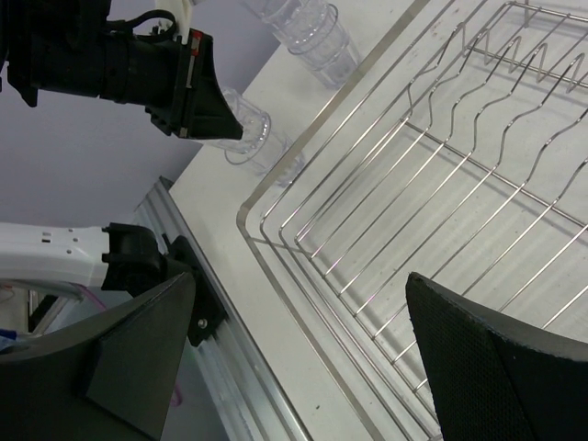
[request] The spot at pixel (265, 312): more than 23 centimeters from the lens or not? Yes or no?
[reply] yes
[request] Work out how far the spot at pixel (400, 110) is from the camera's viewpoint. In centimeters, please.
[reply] 46.1 centimeters
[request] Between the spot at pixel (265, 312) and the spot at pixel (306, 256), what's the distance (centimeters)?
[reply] 9.2 centimeters
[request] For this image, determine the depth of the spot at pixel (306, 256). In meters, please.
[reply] 0.464 meters
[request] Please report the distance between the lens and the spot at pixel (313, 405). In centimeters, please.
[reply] 38.6 centimeters
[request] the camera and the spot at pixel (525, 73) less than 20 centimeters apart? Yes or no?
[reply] no
